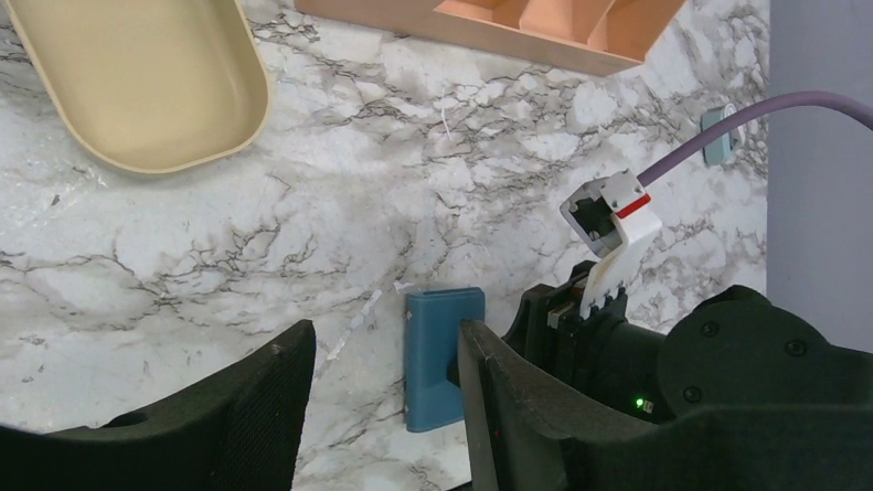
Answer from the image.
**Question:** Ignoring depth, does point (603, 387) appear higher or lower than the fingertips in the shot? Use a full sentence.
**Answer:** In the shot, point (603, 387) appears lower than the fingertips.

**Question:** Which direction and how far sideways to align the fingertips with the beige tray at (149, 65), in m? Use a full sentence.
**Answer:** Centering the tool tip on the beige tray at (149, 65) calls for a sideways translation of 0.137 m to the left.

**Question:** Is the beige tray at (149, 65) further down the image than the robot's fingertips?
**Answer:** No.

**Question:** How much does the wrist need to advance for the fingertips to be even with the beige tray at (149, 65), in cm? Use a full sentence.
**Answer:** The forward distance from the fingertips along the gripper's axis to the beige tray at (149, 65) is 17.9 cm.

